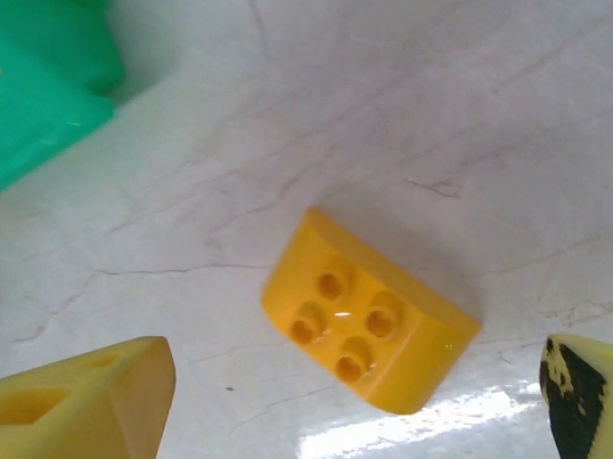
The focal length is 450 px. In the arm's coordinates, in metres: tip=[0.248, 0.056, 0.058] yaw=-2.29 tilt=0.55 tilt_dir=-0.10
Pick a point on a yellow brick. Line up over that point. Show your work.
Yellow brick: at (372, 314)
Where the gripper would land: (387, 324)
Error right in the image ≈ -0.005 m
Error up in the image ≈ 0.002 m
Image right, in the arm's axes = (cos(yaw), sin(yaw)) = (cos(-2.29), sin(-2.29)) = (-0.659, -0.752)
Image up, in the arm's axes = (-sin(yaw), cos(yaw)) = (0.752, -0.659)
Move = error right × image right + error up × image up = -0.005 × (-0.659, -0.752) + 0.002 × (0.752, -0.659) = (0.005, 0.002) m
Goal = tip + move = (0.248, 0.056) + (0.005, 0.002) = (0.253, 0.058) m
Distance to move = √(0.005² + 0.002²) = 0.005 m
Lined up to begin with (within 0.02 m)? 0.005 < 0.02, so yes
